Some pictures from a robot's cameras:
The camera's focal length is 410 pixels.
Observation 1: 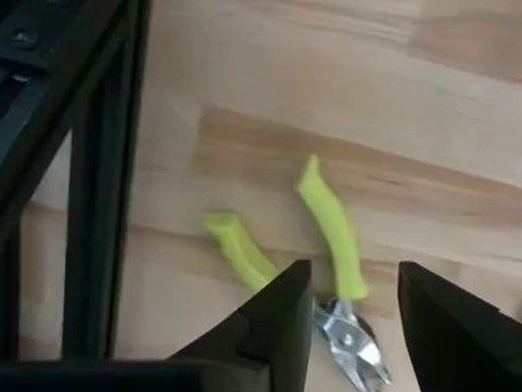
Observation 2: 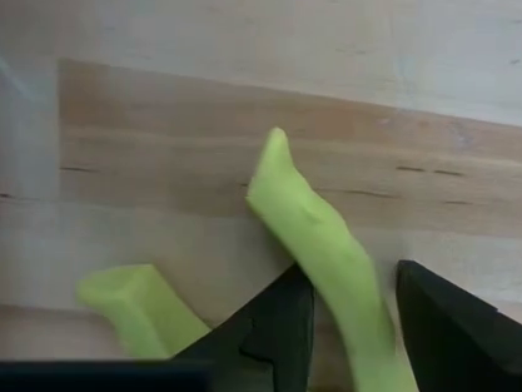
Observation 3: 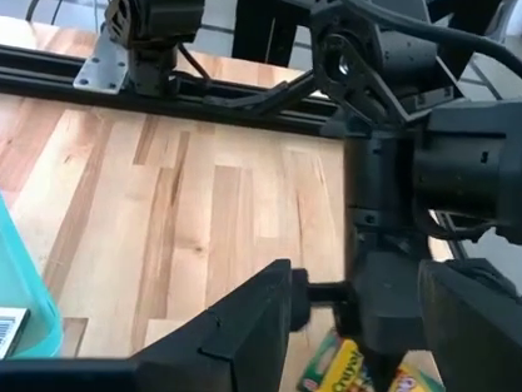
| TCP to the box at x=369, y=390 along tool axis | 164 millimetres |
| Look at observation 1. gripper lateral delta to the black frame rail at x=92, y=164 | 115 millimetres left |
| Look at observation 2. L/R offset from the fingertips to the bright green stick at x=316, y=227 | 11 millimetres left |
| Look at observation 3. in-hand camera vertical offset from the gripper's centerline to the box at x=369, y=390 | 201 millimetres down |
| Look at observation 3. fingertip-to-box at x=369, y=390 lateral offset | 31 millimetres right |
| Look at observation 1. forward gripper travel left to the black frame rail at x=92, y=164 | 83 millimetres |
